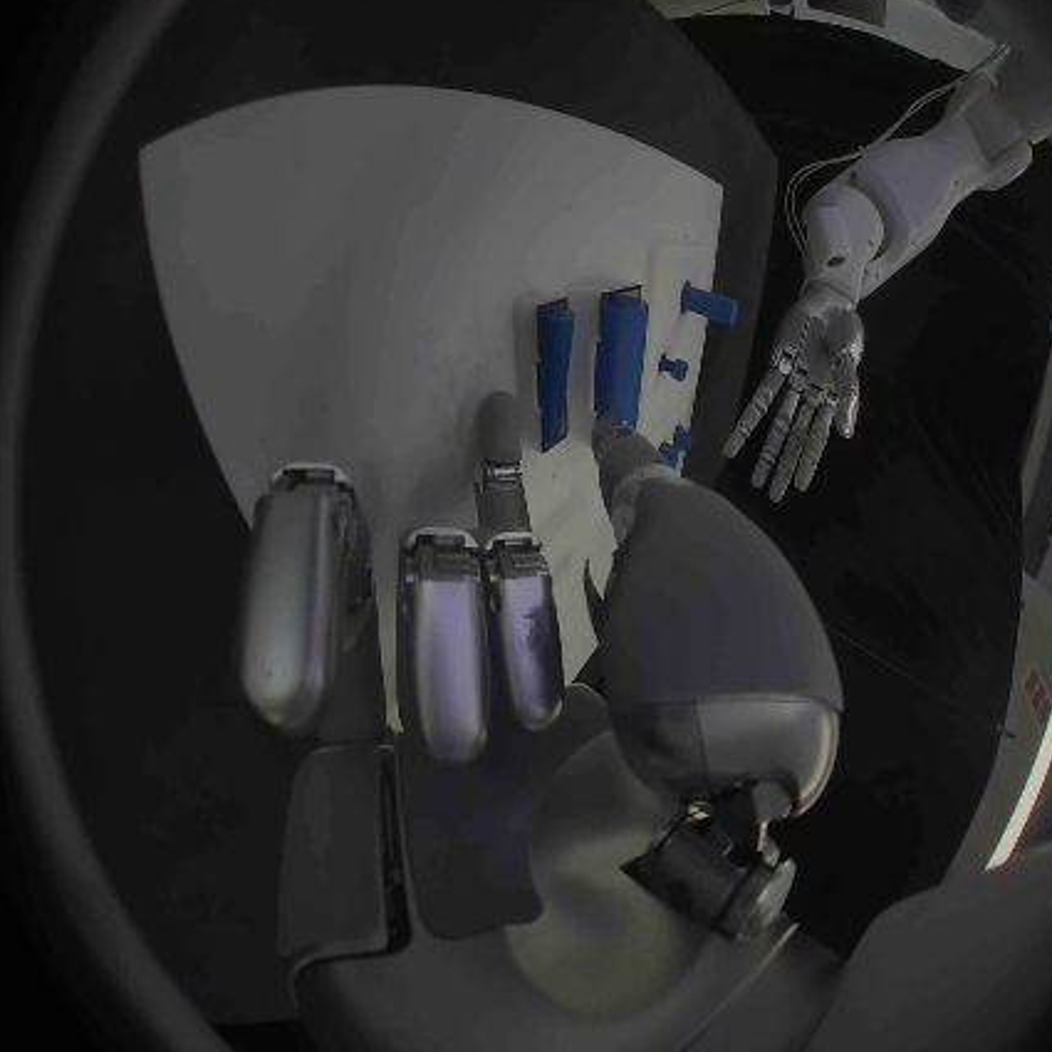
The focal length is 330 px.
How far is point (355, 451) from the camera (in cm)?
10.8
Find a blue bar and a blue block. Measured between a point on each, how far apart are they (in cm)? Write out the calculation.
Blue bar: at (622, 313), depth ≈ 15.4 cm
Blue block: at (709, 305), depth ≈ 23.5 cm
Offset across the image ≈ 10.0 cm
Depth offset = 23.5 − 15.4 = 8.1 cm
Straight-line distance = √(offset across the image² + depth offset²) = √(10.0² + 8.1²) = 12.9 cm
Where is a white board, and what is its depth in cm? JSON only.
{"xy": [347, 275], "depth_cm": 8.5}
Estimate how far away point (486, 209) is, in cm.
11.4
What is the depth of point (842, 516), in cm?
65.2
